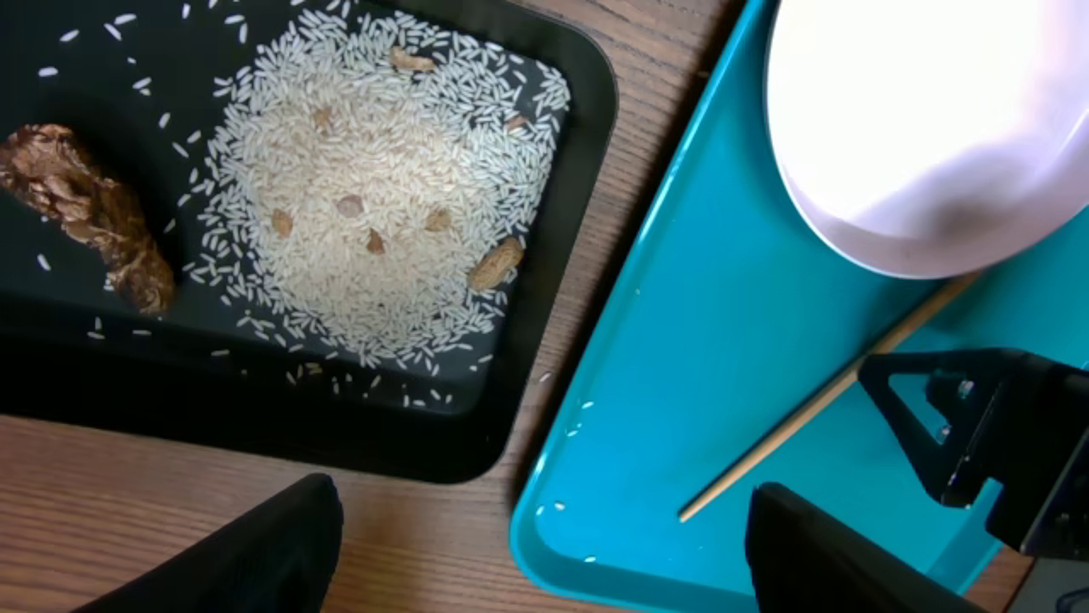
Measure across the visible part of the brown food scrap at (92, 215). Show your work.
Actual size ≈ 2.5 cm
Opposite edges: (73, 237), (121, 184)
Size in pixels = √((121 − 73)² + (237 − 184)²) = 72 px
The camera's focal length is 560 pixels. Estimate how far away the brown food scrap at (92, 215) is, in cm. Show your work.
Distance from the camera = focal length × actual size / size in pixels = 560 × 2.5 / 72 = 19.4 cm
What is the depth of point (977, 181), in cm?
26.0
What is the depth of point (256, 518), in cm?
7.4
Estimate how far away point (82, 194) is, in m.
0.191
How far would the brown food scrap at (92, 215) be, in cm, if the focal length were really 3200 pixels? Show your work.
Distance from the camera = focal length × actual size / size in pixels = 3200 × 2.5 / 72 = 111.1 cm
